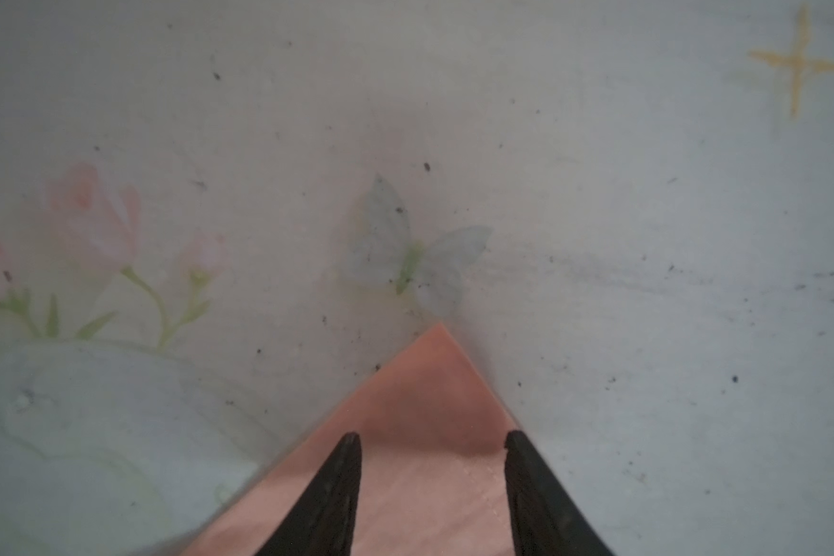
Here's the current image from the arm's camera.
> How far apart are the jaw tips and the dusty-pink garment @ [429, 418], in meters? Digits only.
0.01
